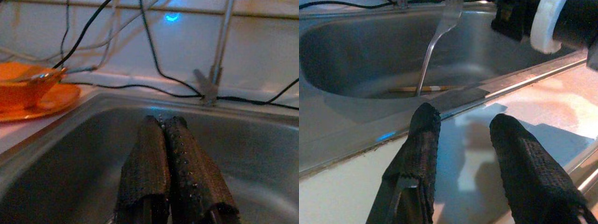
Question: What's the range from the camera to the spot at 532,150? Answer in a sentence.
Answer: The camera is separated from the spot at 532,150 by 6.8cm.

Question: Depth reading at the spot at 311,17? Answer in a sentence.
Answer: The z-distance from the camera to the spot at 311,17 is 36.6cm.

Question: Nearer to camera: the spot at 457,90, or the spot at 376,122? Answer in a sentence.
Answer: Of the spot at 457,90 and the spot at 376,122, the one in front from the camera's view is the spot at 376,122.

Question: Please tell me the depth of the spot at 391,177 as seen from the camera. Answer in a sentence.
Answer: The picture puts the spot at 391,177 at a depth of 6.2cm.

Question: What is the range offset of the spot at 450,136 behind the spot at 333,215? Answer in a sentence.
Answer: Compared with the spot at 333,215, the spot at 450,136 is farther from the lens by 3.8cm.

